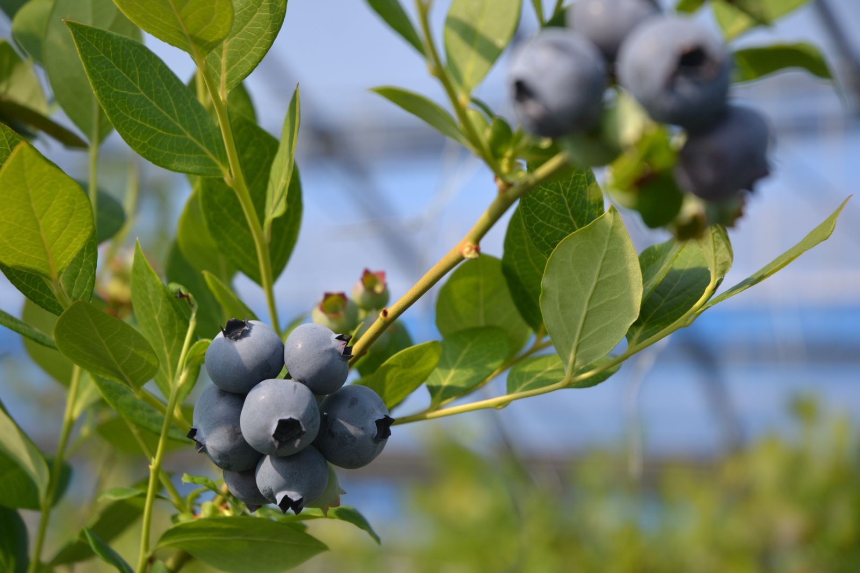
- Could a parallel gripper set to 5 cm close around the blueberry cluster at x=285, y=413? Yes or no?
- yes
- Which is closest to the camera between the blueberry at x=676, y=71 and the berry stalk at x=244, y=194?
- the blueberry
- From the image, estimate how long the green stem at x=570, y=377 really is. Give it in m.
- approximately 0.069 m
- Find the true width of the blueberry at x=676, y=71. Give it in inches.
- approximately 0.6 in
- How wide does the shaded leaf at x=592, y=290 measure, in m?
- approximately 0.019 m
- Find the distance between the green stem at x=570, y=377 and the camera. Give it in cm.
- approximately 23.4 cm
